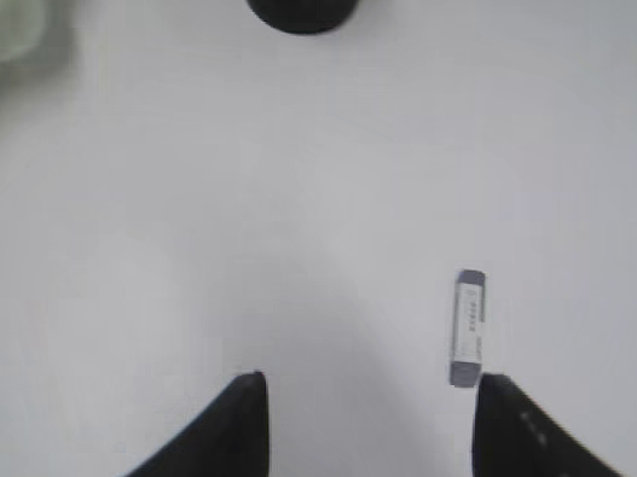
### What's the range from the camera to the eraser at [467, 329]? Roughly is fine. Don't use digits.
Thirty-two centimetres.

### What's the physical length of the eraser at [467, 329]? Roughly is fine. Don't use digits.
Six centimetres.

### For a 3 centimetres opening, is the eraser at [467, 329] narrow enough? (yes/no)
Yes.

